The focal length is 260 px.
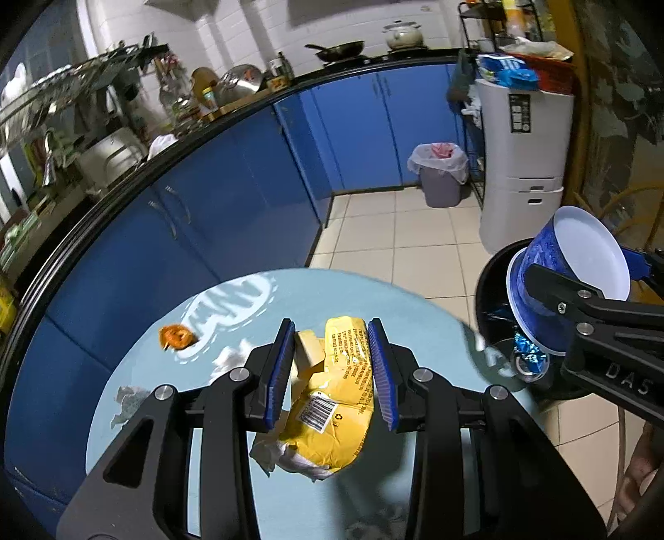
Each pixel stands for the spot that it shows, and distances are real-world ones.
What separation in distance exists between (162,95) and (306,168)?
912 mm

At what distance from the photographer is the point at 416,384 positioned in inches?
2.80

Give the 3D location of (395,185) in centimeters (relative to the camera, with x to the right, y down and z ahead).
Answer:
(39.8, -51.3, 150.5)

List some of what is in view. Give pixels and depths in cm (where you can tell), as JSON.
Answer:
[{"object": "orange scrap", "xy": [176, 335], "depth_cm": 27.9}, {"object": "bin", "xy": [494, 299], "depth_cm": 25.8}, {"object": "crumpled yellow snack wrapper", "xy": [332, 399], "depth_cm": 9.0}, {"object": "cup", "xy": [573, 274]}, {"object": "round light-blue table", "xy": [415, 316], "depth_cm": 22.8}]

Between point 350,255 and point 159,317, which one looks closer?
point 159,317

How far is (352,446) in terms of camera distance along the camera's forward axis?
0.245 feet

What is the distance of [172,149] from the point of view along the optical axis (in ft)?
1.704

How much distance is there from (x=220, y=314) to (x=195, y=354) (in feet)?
0.206

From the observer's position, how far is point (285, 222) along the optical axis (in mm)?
1058

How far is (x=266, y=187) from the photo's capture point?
0.927 meters

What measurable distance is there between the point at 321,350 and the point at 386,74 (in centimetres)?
139.7

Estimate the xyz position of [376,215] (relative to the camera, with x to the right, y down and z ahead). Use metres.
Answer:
(0.253, -0.289, 1.402)

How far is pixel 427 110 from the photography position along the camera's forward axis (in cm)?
111.2

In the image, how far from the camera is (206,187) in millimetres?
636

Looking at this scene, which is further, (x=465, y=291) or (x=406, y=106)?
(x=406, y=106)

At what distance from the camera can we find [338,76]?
3.546ft

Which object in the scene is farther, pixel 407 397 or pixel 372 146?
pixel 372 146

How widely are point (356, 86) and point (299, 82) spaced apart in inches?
26.31
